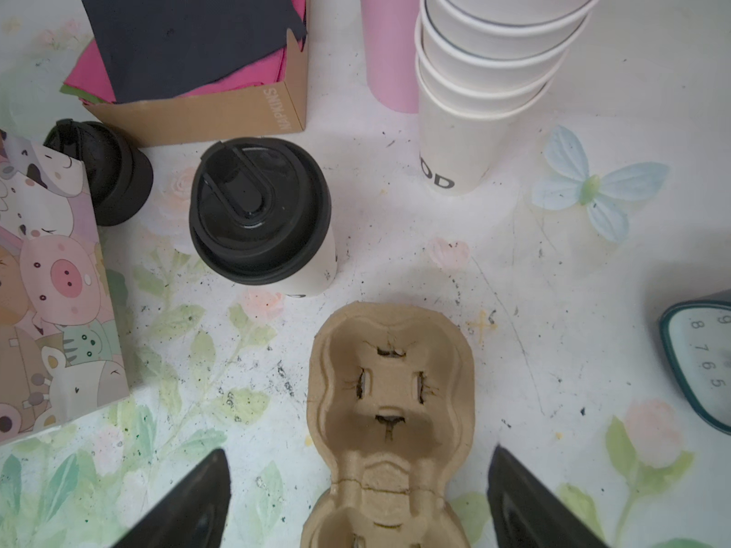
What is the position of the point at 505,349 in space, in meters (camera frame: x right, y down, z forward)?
(0.118, 0.060, 0.259)

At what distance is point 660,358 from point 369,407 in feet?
0.776

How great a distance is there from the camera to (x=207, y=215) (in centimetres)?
17.8

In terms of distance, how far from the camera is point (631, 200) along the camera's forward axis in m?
0.282

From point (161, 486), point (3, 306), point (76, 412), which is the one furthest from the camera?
point (161, 486)

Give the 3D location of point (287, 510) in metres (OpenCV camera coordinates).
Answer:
(-0.064, 0.180, 0.241)

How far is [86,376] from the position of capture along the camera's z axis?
9.11 inches

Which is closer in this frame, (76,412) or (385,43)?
(76,412)

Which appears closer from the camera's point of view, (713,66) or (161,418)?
(161,418)

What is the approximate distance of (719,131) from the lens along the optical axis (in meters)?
0.291

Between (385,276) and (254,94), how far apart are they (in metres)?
0.197

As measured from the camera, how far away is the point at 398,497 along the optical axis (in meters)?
0.182

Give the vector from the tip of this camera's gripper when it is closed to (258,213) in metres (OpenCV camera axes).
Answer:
(-0.060, -0.086, 0.082)

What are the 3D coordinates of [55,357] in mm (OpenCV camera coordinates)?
(-226, 57, 215)

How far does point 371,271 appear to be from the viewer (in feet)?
0.941

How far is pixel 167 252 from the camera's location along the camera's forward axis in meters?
0.311

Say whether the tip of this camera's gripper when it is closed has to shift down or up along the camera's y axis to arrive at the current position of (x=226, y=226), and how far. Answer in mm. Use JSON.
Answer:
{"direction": "up", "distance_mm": 79}

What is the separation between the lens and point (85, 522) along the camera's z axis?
9.89 inches

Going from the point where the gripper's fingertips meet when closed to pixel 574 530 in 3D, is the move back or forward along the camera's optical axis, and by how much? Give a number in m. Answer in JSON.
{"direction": "back", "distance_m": 0.032}

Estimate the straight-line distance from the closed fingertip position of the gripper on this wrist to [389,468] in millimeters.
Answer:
114

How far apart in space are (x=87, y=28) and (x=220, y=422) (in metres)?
0.498

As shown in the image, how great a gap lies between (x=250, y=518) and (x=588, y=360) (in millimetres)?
302

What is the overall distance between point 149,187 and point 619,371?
47.2cm

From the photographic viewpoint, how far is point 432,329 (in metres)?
0.205

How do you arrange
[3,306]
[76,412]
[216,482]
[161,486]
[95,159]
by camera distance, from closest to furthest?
1. [216,482]
2. [3,306]
3. [76,412]
4. [161,486]
5. [95,159]

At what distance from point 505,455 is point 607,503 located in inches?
8.95
